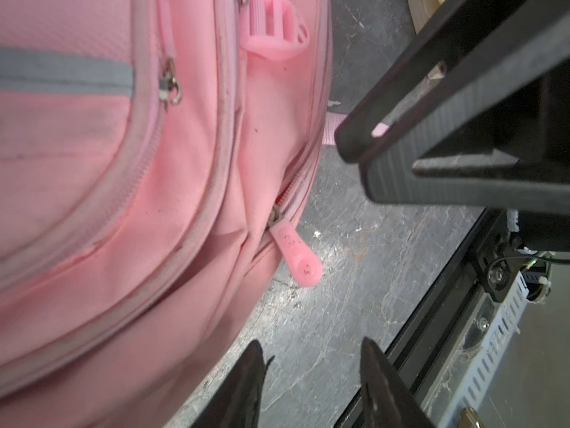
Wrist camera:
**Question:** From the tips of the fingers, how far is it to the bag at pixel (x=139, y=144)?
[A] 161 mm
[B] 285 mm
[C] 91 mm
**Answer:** [C]

